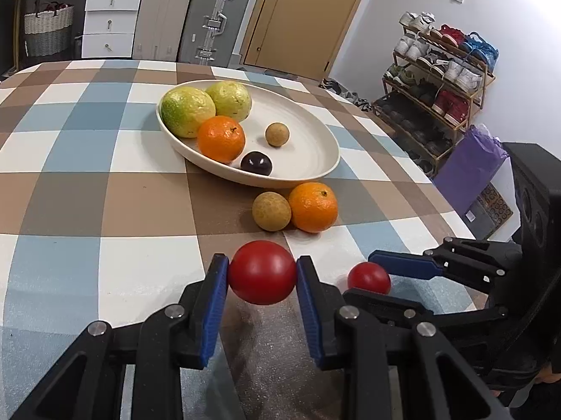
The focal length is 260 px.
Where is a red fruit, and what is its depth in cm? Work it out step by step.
Location: (263, 270)
Opposite edges: (233, 258), (293, 288)
Span in the image = √((293 - 233)² + (288 - 258)²) = 67 px
Real span ≈ 3.0 cm
Distance from the camera = focal length · real span / span in the image = 260 · 3.0 / 67 = 11.6 cm
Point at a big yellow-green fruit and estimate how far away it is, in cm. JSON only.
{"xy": [185, 108], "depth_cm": 24.2}
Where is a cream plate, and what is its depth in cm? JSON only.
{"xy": [310, 154], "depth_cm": 33.3}
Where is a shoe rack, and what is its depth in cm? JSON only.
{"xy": [444, 83], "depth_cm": 130.2}
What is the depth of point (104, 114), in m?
0.274
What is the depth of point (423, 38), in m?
1.360
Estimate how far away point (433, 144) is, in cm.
145.9
